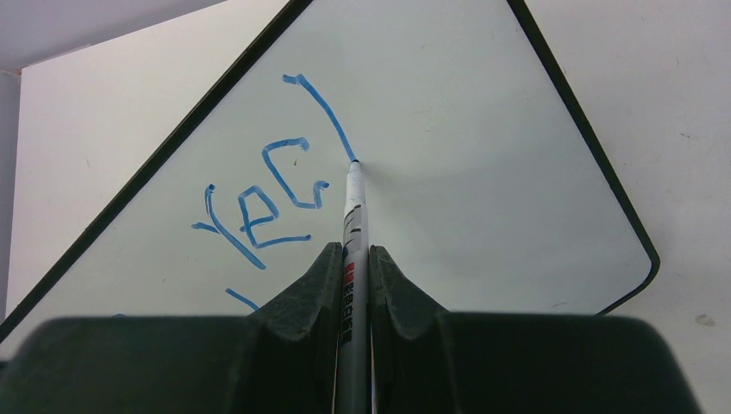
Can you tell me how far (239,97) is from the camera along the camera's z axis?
14.9 cm

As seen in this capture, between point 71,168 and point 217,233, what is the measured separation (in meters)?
0.56

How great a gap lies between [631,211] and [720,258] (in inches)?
4.68

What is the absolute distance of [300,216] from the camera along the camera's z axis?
7.23 inches

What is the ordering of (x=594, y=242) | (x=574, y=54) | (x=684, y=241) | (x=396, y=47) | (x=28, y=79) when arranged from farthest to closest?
(x=28, y=79)
(x=574, y=54)
(x=684, y=241)
(x=594, y=242)
(x=396, y=47)

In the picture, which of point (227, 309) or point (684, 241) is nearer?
point (227, 309)

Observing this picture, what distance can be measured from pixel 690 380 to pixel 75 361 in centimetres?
38.0

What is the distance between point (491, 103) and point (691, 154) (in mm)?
229

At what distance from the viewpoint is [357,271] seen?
0.385 feet

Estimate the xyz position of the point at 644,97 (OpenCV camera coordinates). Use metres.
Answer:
(0.228, -0.088, 0.299)

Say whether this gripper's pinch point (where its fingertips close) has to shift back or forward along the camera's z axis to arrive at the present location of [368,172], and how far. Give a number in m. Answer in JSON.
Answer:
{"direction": "forward", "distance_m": 0.027}

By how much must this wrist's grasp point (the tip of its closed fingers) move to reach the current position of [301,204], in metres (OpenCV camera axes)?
(-0.027, -0.019, 0.031)

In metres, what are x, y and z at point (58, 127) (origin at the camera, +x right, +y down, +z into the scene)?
(-0.497, -0.130, 0.602)

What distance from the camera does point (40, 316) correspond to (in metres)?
0.19

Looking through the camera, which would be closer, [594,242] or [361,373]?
[361,373]

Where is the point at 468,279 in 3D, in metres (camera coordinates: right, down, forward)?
(0.065, 0.045, 0.231)

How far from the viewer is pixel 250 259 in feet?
0.63

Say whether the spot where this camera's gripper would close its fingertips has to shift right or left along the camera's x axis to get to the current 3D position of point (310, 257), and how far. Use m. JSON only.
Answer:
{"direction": "left", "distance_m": 0.025}

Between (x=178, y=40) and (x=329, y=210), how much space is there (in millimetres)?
464

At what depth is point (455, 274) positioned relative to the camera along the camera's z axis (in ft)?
0.74

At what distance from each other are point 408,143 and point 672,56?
0.27 meters

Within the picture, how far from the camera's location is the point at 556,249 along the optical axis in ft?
0.76

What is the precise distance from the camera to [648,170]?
0.966ft

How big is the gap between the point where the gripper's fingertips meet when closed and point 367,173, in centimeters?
4.4

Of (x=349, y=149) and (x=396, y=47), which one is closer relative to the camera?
(x=396, y=47)

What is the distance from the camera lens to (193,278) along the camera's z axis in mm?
193

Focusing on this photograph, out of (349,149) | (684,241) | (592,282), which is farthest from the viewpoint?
(684,241)
